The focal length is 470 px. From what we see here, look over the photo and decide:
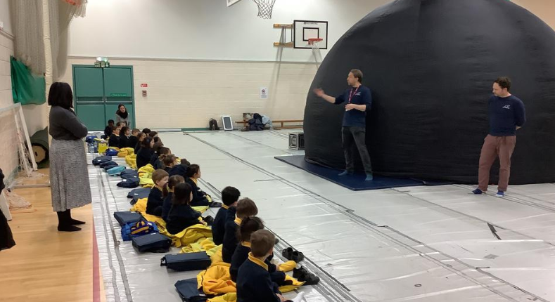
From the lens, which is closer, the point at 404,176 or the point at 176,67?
the point at 404,176

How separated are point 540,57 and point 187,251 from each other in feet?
21.8

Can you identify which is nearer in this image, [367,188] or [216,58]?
[367,188]

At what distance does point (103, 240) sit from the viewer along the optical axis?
523cm

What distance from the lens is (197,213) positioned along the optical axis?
5469 mm

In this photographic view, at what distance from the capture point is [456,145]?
7684mm

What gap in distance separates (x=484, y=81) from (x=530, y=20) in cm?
164

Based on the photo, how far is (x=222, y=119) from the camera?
60.5ft

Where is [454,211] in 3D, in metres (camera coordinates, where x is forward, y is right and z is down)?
(6.22, 2.34, 0.79)

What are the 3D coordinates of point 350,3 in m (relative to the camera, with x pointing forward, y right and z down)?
(19.97, 3.10, -6.27)

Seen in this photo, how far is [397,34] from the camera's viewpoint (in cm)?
832

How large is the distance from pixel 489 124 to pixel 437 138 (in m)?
0.81

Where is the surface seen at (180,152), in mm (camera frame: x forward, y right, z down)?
(11953, -2462, 27)

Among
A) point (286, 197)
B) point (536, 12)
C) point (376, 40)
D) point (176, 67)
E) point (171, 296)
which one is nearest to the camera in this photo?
point (171, 296)

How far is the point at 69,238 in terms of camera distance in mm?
5426

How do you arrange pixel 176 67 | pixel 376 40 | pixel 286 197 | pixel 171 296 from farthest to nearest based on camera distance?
pixel 176 67
pixel 376 40
pixel 286 197
pixel 171 296

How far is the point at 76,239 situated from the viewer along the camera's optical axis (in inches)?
212

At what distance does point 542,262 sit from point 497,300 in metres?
1.13

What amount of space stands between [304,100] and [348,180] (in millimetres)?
12224

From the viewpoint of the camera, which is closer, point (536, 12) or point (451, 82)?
point (451, 82)

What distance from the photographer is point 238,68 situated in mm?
18641

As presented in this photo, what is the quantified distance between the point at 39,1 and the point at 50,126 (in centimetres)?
620

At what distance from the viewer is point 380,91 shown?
8.18 meters
